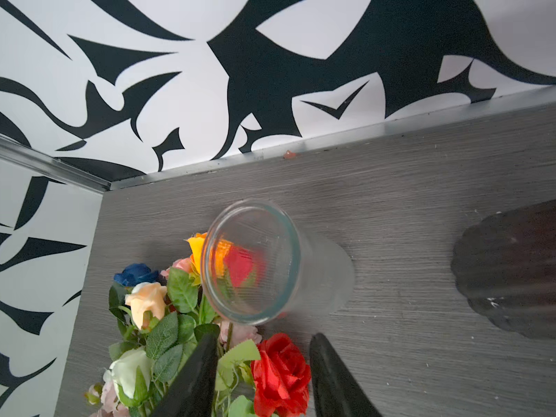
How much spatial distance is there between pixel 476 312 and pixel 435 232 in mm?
80

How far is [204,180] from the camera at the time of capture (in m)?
0.433

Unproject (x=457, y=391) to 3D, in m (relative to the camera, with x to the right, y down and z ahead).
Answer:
(0.173, 0.166, 0.233)

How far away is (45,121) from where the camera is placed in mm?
371

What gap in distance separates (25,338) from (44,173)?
31.7cm

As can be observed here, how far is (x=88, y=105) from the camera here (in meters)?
0.335

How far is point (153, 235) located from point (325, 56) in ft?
1.340

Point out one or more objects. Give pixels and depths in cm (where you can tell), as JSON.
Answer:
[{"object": "clear ribbed glass vase", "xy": [252, 263]}, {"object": "red rose", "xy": [278, 372], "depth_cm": 23.7}]

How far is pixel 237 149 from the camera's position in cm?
42.3

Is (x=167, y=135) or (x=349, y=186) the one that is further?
(x=167, y=135)

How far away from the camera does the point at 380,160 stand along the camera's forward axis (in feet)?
1.048

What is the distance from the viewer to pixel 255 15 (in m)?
0.219

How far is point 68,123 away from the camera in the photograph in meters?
0.375

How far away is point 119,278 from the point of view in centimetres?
36.1

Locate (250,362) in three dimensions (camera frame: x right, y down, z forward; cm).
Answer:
(-3.2, 16.4, 26.4)

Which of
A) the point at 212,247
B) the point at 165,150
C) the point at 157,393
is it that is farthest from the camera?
the point at 165,150

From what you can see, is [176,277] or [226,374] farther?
[176,277]

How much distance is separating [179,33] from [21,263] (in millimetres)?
541
